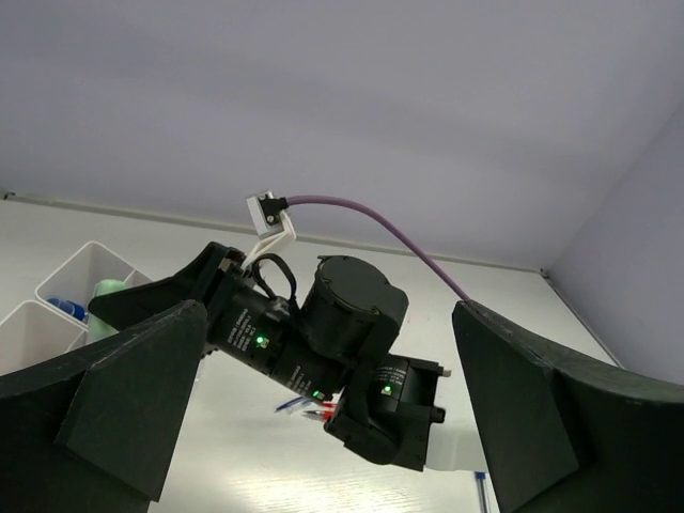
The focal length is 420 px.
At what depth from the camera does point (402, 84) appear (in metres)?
0.693

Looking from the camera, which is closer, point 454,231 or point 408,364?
point 408,364

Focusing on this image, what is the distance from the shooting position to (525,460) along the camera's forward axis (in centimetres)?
9.3

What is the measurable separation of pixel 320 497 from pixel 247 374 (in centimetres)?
17.0

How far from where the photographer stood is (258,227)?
341 millimetres

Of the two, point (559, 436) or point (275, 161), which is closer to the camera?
point (559, 436)

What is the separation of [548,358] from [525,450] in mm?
22

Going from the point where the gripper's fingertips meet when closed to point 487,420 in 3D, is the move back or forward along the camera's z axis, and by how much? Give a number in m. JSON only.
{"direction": "back", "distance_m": 0.031}

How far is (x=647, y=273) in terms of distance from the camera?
2.813 feet

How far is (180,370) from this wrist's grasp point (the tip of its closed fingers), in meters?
0.053

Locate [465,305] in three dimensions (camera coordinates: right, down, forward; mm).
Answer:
(41, 14, 142)

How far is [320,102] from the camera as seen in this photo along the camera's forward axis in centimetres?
68.3

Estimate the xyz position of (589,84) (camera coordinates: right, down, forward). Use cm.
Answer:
(45.1, -32.8, 76.3)

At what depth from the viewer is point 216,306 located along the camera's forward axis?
0.307 m

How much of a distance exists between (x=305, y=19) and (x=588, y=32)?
1.582 feet

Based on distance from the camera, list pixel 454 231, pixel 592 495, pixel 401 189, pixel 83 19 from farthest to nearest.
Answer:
1. pixel 454 231
2. pixel 401 189
3. pixel 83 19
4. pixel 592 495

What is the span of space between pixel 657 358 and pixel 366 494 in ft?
2.294

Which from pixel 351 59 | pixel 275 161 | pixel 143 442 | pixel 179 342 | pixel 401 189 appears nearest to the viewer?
pixel 143 442

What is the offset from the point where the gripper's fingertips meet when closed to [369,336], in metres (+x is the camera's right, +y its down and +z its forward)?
(0.023, 0.035, 0.141)

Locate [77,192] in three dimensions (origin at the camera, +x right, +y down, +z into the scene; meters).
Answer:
(-0.449, -0.117, 0.694)

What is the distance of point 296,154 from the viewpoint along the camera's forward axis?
736mm

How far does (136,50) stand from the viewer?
1.900 feet

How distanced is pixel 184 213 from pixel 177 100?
8.10 inches

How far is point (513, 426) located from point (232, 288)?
0.792 feet

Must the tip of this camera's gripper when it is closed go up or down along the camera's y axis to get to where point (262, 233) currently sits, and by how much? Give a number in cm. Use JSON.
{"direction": "up", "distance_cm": 4.0}

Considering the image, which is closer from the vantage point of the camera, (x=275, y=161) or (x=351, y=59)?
(x=351, y=59)

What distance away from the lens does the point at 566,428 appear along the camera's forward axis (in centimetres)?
7.5
